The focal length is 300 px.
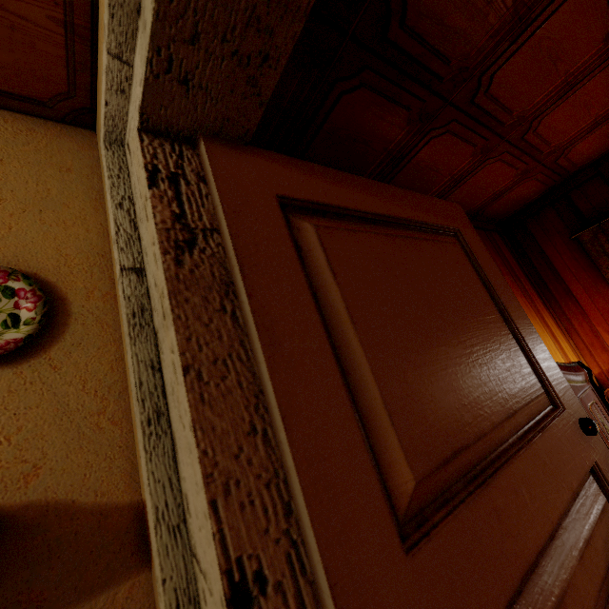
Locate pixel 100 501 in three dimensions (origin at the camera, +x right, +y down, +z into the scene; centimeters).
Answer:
(-55, 53, 81)

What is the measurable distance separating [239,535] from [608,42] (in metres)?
2.97

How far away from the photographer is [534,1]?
143cm

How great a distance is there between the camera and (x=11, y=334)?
860mm

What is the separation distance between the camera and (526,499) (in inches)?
25.8

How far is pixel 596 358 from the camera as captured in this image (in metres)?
3.23

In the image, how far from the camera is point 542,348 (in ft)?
3.51

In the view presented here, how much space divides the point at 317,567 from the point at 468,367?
0.57m

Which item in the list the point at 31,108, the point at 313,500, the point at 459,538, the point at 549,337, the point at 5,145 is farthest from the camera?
the point at 549,337

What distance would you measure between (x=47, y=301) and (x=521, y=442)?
141 cm

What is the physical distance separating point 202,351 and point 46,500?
0.71 metres

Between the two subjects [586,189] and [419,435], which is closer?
[419,435]

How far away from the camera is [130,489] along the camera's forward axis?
858 millimetres

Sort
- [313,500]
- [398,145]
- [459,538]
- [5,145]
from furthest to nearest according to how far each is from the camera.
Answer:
[398,145], [5,145], [459,538], [313,500]

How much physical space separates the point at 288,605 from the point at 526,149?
3.31 metres

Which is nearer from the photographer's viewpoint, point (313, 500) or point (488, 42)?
point (313, 500)

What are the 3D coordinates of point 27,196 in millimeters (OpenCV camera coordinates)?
(-971, -378, 1066)

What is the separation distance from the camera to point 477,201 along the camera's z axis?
3102 millimetres

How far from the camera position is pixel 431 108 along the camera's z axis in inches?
71.6

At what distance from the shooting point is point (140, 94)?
551mm

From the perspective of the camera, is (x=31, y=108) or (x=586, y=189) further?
(x=586, y=189)

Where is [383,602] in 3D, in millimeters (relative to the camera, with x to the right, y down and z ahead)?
(106, 398, 406)

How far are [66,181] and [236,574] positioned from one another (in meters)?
1.40
